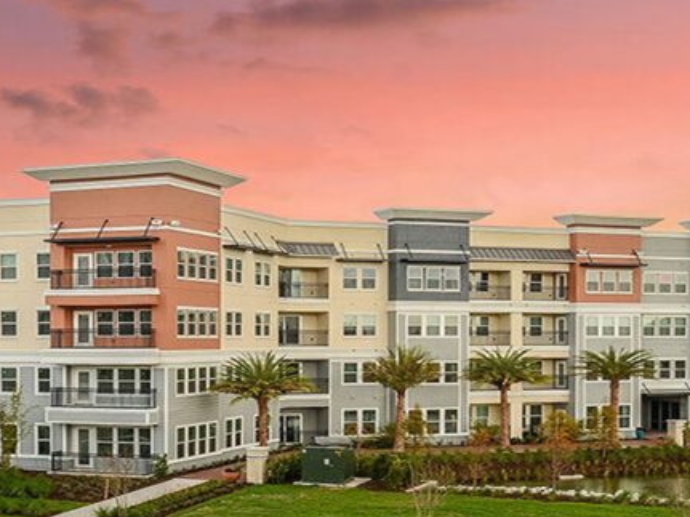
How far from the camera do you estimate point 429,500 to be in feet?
120

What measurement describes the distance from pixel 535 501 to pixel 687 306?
3106 cm

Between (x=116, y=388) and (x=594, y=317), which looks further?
(x=594, y=317)

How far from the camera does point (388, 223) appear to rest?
207ft

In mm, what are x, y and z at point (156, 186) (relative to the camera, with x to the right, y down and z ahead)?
(-8140, -3110, 47979)

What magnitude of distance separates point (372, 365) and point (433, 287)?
588 centimetres

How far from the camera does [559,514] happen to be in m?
37.9

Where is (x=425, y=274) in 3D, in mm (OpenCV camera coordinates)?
(4424, 918, 63208)

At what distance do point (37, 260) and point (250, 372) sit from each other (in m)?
11.3

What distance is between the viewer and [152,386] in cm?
4742

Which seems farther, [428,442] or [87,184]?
[428,442]

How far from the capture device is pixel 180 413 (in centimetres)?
4851

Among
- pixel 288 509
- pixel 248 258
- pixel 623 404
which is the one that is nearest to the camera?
pixel 288 509

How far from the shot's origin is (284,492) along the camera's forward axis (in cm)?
4332

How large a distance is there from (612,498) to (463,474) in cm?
901

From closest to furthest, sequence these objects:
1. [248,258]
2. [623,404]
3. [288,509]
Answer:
[288,509], [248,258], [623,404]

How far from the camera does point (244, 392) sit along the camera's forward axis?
164 feet

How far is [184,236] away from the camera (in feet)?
161

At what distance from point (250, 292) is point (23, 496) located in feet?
62.0

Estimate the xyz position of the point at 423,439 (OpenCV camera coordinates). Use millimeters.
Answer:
(3988, 9253, 57444)

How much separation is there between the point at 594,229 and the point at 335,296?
53.7ft

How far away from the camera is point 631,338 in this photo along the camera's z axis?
6749cm

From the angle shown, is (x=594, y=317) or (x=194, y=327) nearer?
(x=194, y=327)
